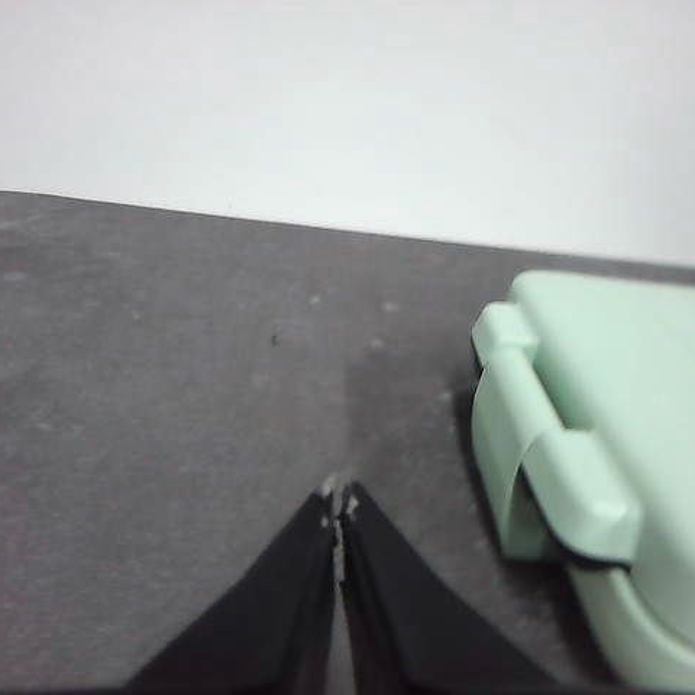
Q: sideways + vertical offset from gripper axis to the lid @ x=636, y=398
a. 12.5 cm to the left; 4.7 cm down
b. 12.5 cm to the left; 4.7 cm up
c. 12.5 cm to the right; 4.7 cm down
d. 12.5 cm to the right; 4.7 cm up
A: c
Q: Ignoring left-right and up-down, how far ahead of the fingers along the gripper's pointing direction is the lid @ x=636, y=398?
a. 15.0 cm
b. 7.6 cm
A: a
